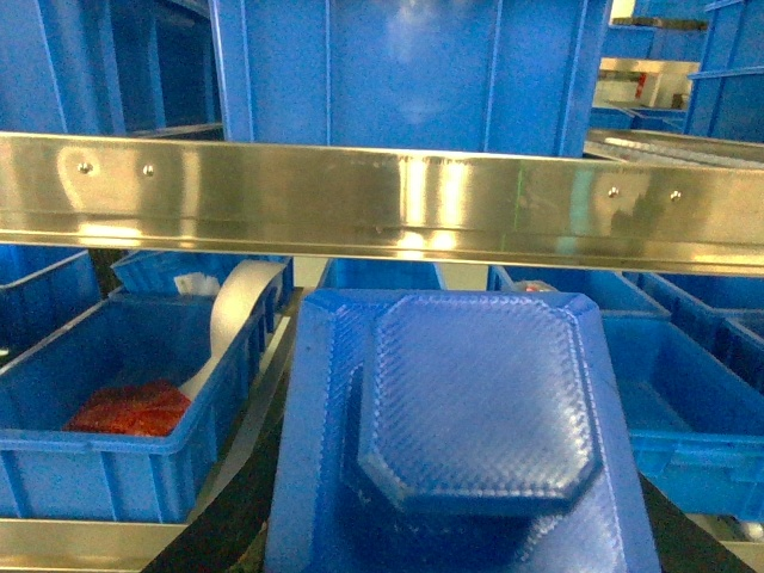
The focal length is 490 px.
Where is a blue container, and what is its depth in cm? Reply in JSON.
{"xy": [404, 478], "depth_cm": 5.9}
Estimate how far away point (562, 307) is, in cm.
6.9
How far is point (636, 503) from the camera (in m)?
0.06
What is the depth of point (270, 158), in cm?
39.3
